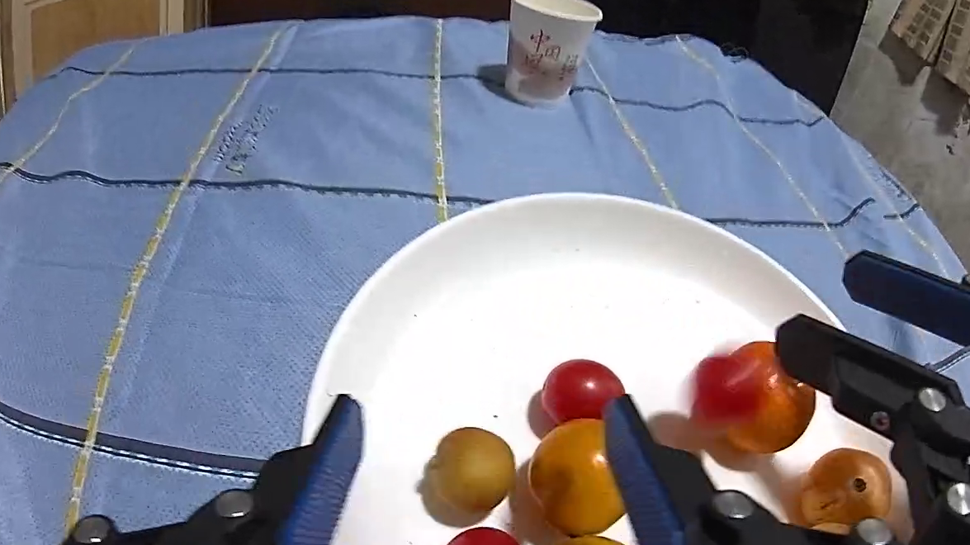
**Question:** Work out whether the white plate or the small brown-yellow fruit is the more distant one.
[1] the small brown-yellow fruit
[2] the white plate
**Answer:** 2

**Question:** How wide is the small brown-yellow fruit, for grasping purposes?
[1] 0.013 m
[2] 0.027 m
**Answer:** 2

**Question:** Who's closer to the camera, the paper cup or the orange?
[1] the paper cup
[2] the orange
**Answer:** 2

